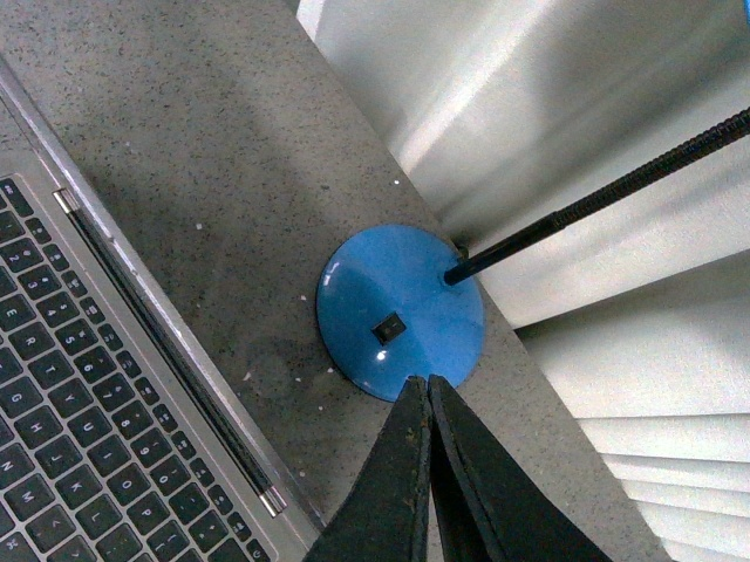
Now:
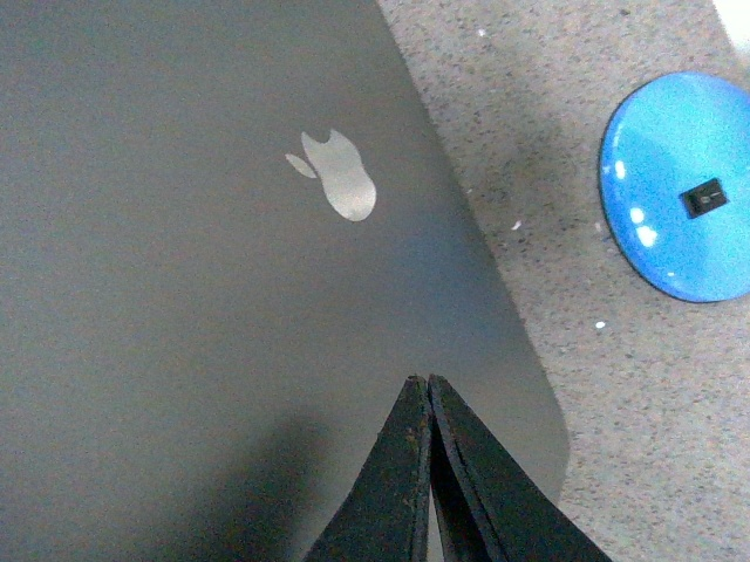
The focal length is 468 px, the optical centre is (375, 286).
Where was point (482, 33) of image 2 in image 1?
[200, 226]
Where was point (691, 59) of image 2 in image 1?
[387, 211]
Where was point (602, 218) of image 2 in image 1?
[324, 352]
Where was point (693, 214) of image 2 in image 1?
[383, 342]
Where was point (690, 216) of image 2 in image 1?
[381, 343]
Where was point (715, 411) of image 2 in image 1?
hidden
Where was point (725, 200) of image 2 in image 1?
[404, 328]
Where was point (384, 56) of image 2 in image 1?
[107, 265]
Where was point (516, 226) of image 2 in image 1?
[246, 377]
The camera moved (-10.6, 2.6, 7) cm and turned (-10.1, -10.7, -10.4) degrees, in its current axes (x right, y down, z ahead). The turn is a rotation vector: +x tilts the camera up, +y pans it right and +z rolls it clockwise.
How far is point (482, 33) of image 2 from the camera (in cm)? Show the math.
In image 1: (200, 226)
Lens distortion: small
Without the rotation = (200, 226) rotated by (10.1, 10.7, 10.4) degrees = (309, 121)
Parallax in x = 309 - 482 = -173 px
Pixels from centre = 309 - 375 = -66 px
Depth = (focal length * move right - pixels from centre * move ahead) / parallax = (468 * (-10.6) - (-66) * 7) / (-173) = (-4960.8 - (-462)) / (-173) = -4498.8 / (-173) = 26.0 cm
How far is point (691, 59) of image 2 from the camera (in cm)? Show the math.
In image 1: (387, 211)
Lens distortion: small
Without the rotation = (387, 211) rotated by (10.1, 10.7, 10.4) degrees = (501, 132)
Parallax in x = 501 - 691 = -190 px
Pixels from centre = 501 - 375 = 126 px
Depth = (focal length * move right - pixels from centre * move ahead) / parallax = (468 * (-10.6) - 126 * 7) / (-190) = (-4960.8 - 882) / (-190) = -5842.8 / (-190) = 30.8 cm
